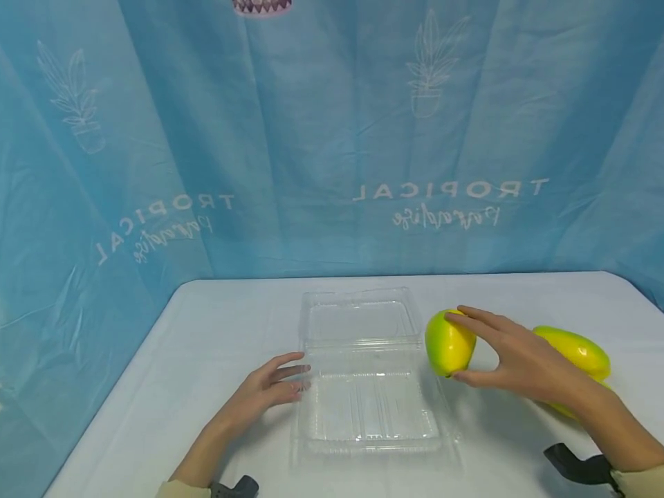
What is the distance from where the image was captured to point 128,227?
0.625 meters

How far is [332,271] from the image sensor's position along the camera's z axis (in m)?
0.844

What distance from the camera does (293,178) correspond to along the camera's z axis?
27.14 inches

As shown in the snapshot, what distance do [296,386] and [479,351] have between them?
26.6 cm

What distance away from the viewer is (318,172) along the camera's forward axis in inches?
26.90

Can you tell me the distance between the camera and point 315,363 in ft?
1.957

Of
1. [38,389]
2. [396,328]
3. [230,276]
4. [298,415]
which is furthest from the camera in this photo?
[230,276]

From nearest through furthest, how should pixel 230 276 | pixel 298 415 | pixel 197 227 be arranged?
pixel 298 415, pixel 197 227, pixel 230 276

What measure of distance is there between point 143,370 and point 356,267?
515 mm

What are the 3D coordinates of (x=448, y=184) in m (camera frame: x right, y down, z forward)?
(0.234, -0.145, 0.694)

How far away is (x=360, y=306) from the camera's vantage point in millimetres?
705

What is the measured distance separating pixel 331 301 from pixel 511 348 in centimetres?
36.8

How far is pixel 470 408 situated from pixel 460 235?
39.3cm

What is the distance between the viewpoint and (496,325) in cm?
45.2

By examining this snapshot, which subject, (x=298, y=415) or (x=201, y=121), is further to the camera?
(x=201, y=121)

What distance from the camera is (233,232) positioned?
76.6 centimetres

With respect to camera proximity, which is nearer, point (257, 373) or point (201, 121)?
point (257, 373)

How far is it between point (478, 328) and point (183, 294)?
647 mm

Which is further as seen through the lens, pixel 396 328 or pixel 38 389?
pixel 396 328

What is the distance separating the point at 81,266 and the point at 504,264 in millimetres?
837

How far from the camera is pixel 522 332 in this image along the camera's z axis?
43.8 cm

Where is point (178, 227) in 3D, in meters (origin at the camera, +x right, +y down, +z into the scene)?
(-0.345, -0.054, 0.732)

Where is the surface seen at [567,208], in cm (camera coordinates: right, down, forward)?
(46.9, -9.1, 70.5)
